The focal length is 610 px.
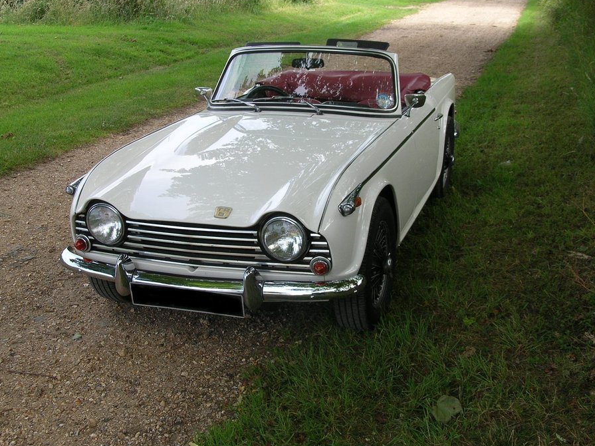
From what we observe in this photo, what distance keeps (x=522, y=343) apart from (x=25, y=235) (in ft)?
12.3

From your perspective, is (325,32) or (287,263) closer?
(287,263)

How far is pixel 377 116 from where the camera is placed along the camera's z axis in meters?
4.08

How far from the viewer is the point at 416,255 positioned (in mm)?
4264

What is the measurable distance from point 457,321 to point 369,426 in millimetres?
1006

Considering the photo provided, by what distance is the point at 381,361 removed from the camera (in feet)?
10.2

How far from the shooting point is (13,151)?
6.65 m

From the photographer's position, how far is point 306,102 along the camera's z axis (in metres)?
4.22

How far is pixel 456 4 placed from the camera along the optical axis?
23416 mm

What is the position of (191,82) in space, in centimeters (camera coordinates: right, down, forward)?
(-175, -230, 1002)

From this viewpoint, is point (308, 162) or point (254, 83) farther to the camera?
point (254, 83)

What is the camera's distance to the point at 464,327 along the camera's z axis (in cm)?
341

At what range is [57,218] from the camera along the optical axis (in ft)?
16.9

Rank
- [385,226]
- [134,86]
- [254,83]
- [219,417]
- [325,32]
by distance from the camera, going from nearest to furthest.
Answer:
[219,417]
[385,226]
[254,83]
[134,86]
[325,32]

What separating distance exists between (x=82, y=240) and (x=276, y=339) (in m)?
1.19

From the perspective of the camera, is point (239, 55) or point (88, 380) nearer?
point (88, 380)

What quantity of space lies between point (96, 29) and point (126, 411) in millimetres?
11859

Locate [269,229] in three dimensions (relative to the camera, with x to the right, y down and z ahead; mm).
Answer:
(-134, 34, 2930)

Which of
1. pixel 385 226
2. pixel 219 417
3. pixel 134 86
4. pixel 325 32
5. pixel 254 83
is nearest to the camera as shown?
pixel 219 417

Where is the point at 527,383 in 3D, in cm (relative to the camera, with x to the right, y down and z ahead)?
(109, 76, 291)

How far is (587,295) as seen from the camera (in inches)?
140

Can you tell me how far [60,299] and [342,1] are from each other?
20.5 metres

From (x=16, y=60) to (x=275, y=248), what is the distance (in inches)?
354
